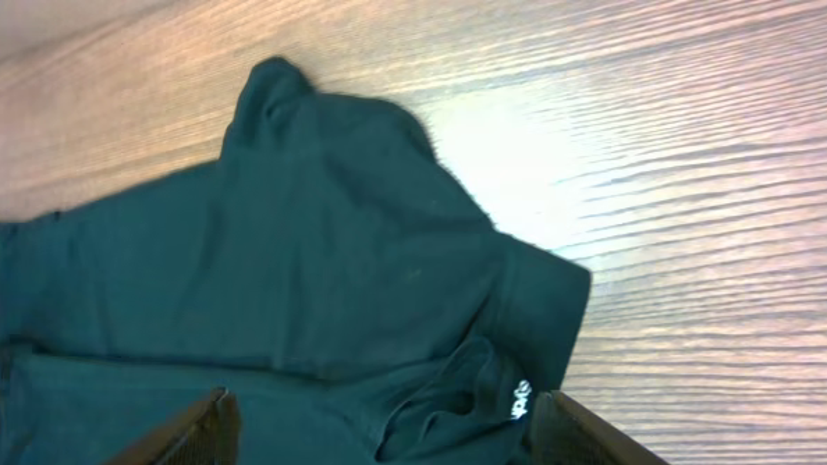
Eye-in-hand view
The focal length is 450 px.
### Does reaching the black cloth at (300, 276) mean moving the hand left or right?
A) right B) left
B

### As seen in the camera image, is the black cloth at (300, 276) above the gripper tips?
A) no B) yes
B

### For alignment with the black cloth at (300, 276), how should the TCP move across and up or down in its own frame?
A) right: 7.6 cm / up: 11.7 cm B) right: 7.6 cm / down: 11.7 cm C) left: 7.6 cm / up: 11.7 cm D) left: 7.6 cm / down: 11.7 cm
D

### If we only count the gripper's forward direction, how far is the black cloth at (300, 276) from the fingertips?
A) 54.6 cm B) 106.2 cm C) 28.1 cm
C

